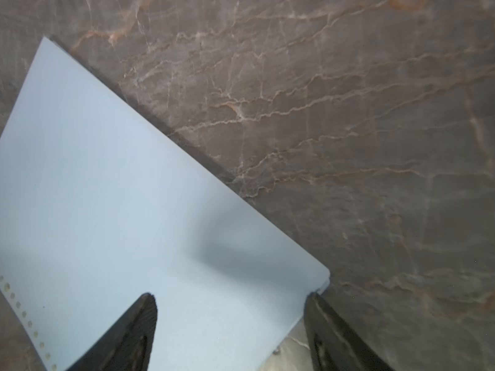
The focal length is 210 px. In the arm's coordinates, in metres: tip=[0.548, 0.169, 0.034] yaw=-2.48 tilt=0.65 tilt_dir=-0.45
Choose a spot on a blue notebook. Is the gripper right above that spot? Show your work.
Blue notebook: at (115, 192)
Going straight down, the gripper lands at: (241, 289)
Gap right in the picture ≈ -0.089 m
Gap up in the picture ≈ 0.050 m
Picture right, in the arm's axes = (cos(yaw), sin(yaw)) = (cos(-2.48), sin(-2.48)) = (-0.789, -0.614)
Picture up, in the arm's axes = (-sin(yaw), cos(yaw)) = (0.614, -0.789)
Move = gap right × picture right + gap up × picture up = -0.089 × (-0.789, -0.614) + 0.050 × (0.614, -0.789) = (0.101, 0.015) m
Target = tip + move = (0.548, 0.169) + (0.101, 0.015) = (0.649, 0.184) m
Distance to move = √(0.101² + 0.015²) = 0.102 m
Lined up (within 0.02 m)? 0.102 ≥ 0.02, so no
